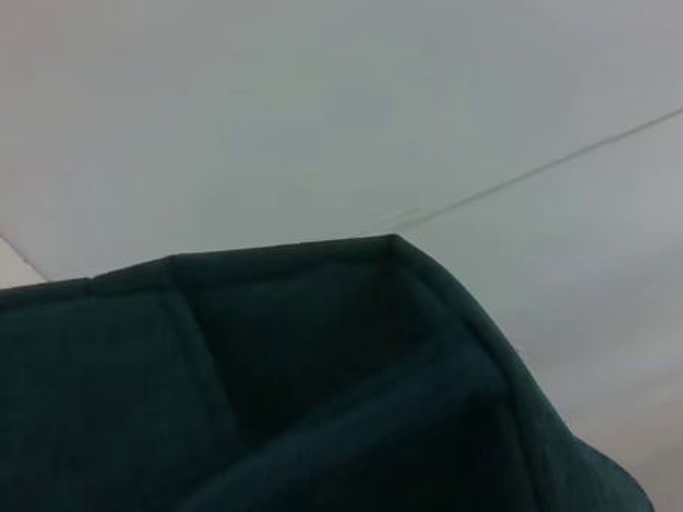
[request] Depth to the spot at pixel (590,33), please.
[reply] 20.5 in
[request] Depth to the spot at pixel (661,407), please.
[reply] 50.5 in
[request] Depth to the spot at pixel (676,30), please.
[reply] 21.6 in
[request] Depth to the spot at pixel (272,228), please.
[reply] 22.7 in
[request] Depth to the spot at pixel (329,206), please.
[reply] 22.7 in
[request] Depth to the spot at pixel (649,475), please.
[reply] 61.7 in
